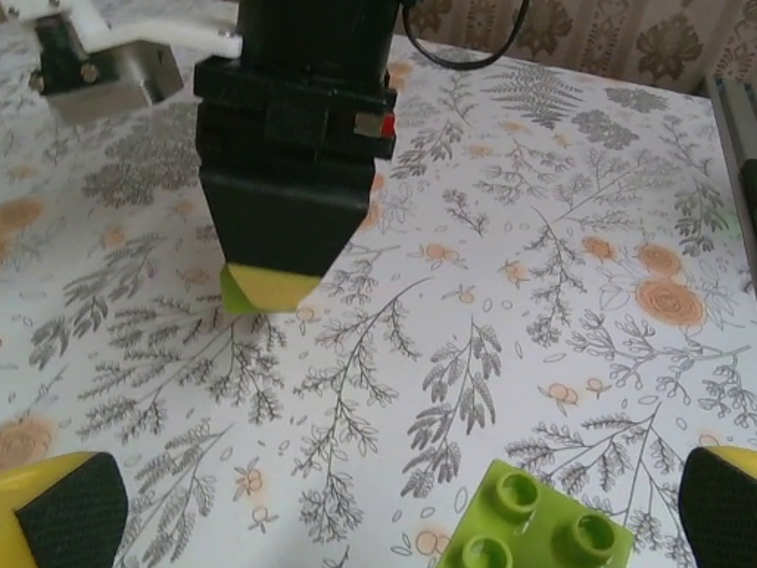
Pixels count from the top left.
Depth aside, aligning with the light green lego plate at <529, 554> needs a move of 2.5 centimeters to the right and 2.6 centimeters down.
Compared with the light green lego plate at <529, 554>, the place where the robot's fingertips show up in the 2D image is higher.
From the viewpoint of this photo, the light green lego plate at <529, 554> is 11.0 centimeters away.
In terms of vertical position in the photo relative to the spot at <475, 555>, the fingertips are further up.
